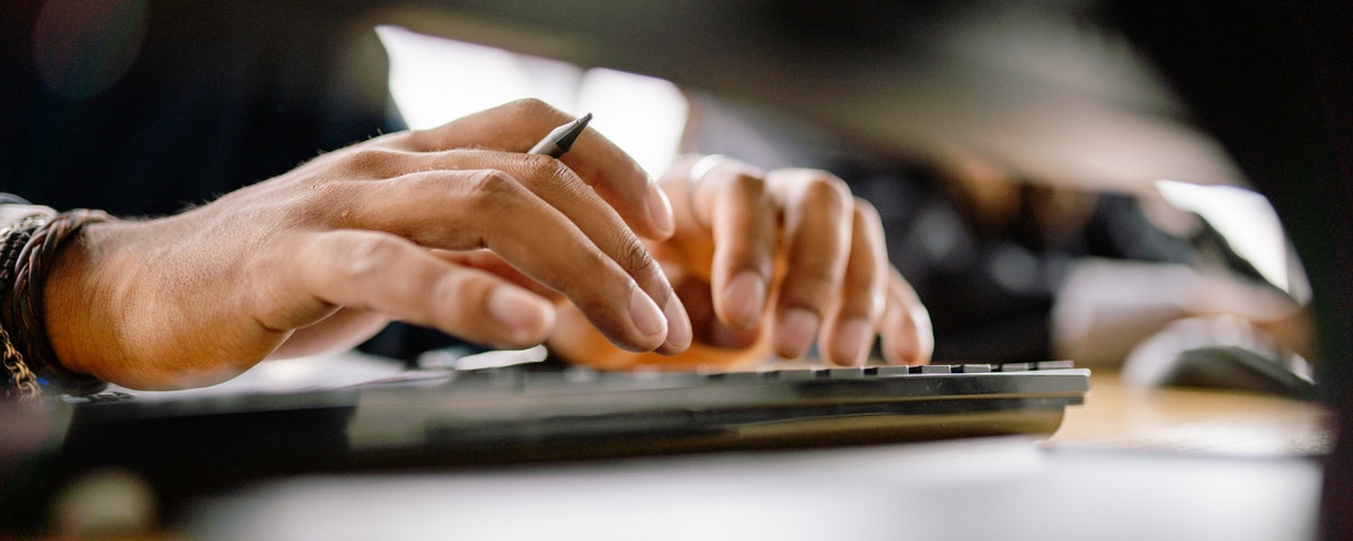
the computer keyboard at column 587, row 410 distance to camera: 20.9cm.
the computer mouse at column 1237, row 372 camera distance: 42.6cm.
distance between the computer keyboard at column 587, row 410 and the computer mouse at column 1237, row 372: 37.2cm.
